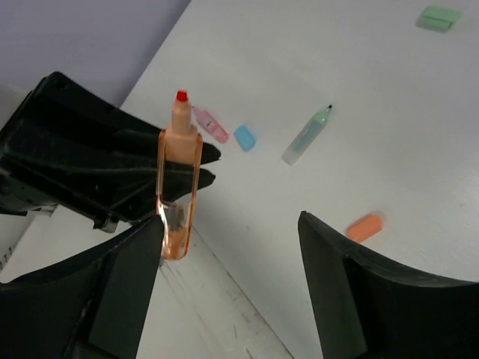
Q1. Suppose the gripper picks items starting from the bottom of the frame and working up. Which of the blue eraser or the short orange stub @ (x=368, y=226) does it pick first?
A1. the short orange stub

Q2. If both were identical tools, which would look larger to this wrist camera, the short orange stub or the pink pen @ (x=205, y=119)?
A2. the short orange stub

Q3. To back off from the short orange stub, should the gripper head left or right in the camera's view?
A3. left

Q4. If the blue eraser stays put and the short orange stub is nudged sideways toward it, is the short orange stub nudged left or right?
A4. left

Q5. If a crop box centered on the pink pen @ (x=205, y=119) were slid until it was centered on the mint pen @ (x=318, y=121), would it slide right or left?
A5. right

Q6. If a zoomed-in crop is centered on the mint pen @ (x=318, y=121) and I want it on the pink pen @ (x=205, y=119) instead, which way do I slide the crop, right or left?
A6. left

